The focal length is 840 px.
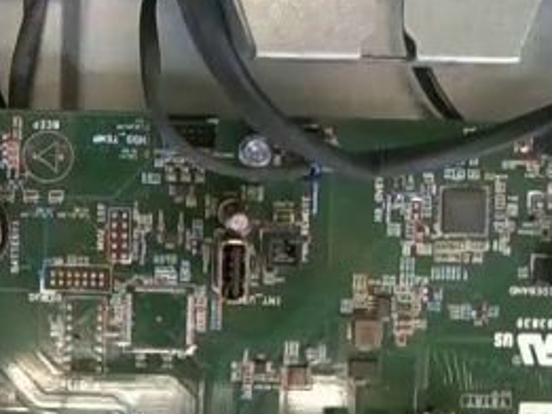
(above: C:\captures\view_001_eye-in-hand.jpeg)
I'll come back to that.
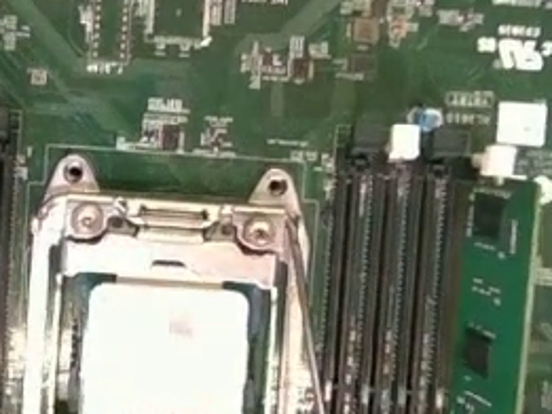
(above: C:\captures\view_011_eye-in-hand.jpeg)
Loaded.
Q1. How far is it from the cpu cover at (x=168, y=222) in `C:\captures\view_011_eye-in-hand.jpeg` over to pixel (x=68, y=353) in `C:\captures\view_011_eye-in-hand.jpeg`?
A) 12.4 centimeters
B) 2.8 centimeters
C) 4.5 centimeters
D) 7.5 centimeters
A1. C)

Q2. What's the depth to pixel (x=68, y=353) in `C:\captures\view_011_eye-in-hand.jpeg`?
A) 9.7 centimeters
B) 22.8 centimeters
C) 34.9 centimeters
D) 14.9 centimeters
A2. B)

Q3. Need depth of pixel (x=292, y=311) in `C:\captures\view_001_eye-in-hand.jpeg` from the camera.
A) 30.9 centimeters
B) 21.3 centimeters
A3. B)

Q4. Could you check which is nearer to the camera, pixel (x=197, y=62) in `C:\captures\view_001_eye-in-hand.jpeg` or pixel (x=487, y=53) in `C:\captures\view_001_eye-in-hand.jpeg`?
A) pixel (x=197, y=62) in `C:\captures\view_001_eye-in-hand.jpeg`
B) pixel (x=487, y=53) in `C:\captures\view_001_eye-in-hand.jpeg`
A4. B)

